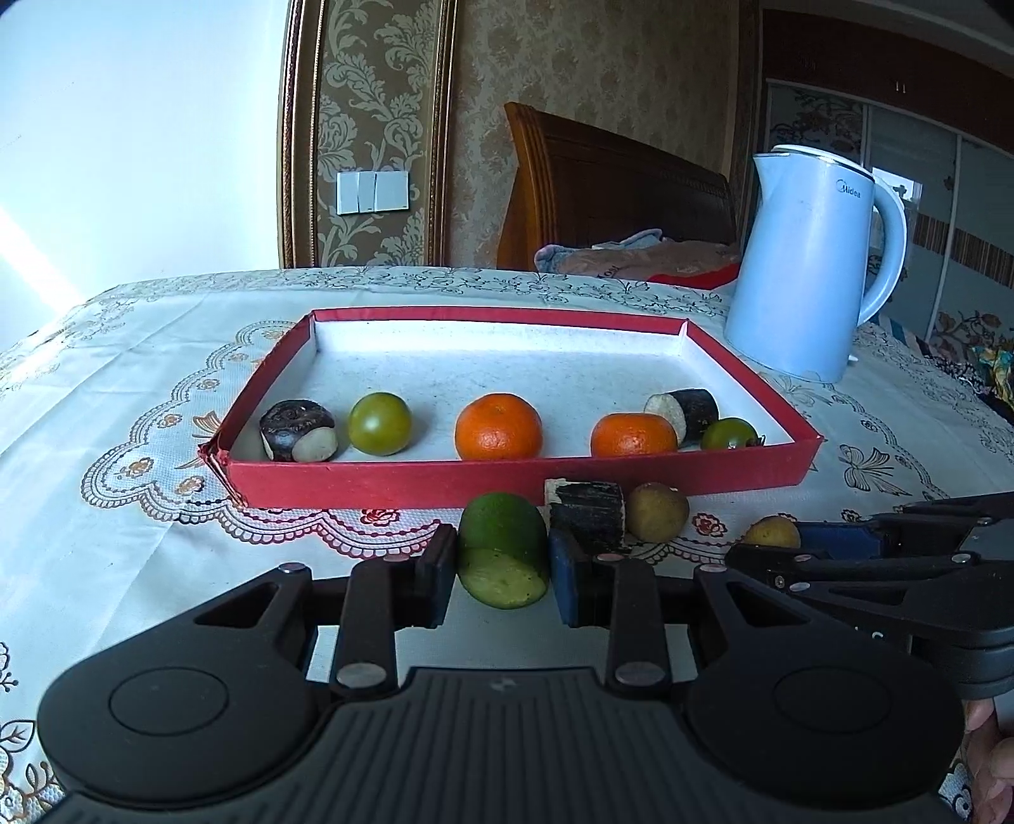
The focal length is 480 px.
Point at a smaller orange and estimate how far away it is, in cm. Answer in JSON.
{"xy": [625, 433], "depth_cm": 22.5}
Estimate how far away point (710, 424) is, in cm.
25.7
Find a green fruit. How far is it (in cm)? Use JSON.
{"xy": [381, 419], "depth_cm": 23.3}
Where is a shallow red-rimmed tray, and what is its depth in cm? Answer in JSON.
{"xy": [578, 367], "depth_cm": 35.9}
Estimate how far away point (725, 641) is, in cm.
6.5
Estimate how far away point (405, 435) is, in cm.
24.0
